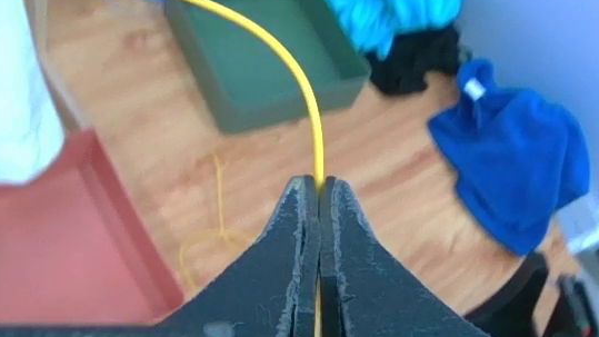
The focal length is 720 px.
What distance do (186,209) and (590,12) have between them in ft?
1.700

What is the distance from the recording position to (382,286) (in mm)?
90

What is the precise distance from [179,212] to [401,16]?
0.377m

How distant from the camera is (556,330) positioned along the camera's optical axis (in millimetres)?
465

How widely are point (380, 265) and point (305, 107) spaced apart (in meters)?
0.733

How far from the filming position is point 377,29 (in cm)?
91.4

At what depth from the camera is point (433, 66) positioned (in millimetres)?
934

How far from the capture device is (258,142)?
81.4 cm

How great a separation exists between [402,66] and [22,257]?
0.502 meters

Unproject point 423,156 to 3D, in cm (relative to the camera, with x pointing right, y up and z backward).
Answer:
(15.1, 1.6, -87.0)

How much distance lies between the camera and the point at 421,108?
0.909 metres

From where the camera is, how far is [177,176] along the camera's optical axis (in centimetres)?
76.4

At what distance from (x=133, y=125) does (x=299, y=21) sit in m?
0.268

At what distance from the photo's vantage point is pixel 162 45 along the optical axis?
33.44 inches

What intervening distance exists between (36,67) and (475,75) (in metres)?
0.575

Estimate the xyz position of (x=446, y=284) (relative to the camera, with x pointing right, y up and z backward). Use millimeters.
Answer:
(159, -122, -782)

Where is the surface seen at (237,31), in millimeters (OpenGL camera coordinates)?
(-76, 171, -891)

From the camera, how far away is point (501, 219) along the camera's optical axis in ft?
2.748
